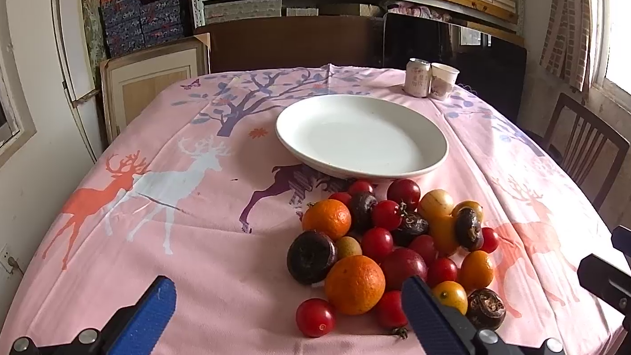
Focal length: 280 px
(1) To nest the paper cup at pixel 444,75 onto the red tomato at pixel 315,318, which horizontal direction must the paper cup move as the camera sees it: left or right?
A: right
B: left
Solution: B
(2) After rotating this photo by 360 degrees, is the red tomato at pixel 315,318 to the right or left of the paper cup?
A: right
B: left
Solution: B
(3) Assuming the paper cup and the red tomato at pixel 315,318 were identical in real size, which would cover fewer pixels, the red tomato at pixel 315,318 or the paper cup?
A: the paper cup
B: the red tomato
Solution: A
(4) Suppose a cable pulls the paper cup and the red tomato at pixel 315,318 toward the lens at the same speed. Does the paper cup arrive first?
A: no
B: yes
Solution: A
